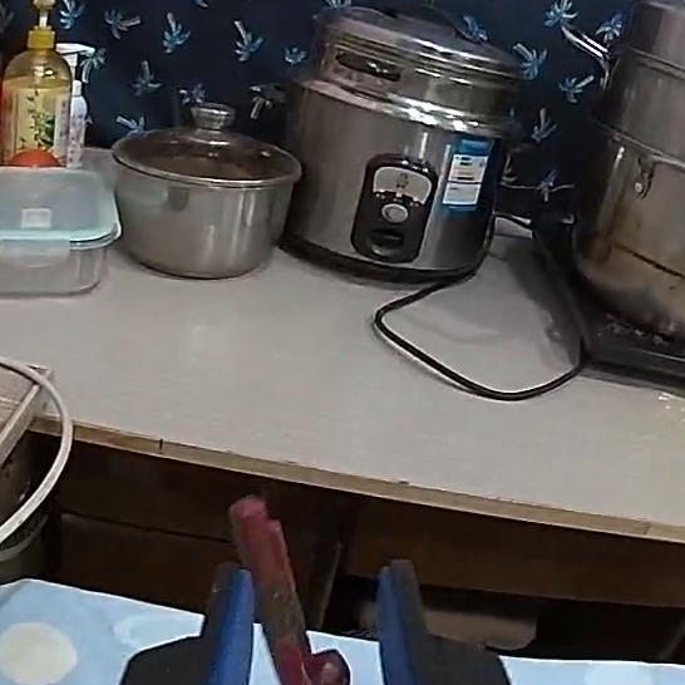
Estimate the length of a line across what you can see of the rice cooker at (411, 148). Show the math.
Real span ≈ 22.9 cm
Edges: (288, 119), (504, 170)
Span in the image = sqrt((504 - 288)^2 + (170 - 119)^2) = 222 px
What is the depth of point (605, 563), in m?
0.687
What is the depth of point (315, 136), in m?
0.749
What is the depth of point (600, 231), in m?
0.735
